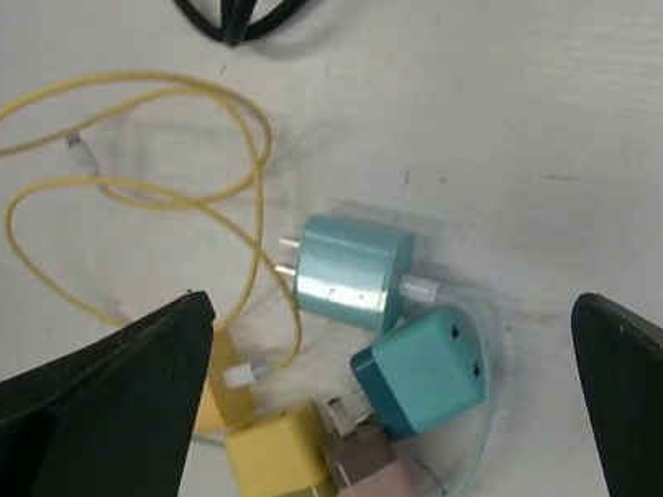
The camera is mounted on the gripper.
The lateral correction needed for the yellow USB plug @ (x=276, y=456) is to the left.
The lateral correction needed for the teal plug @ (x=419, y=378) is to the right.
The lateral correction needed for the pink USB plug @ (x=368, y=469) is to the left.
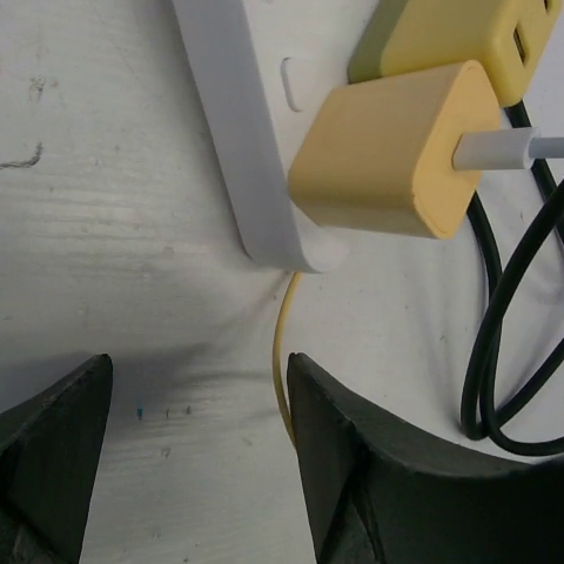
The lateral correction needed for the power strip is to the right.
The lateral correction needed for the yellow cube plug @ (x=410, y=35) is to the right.
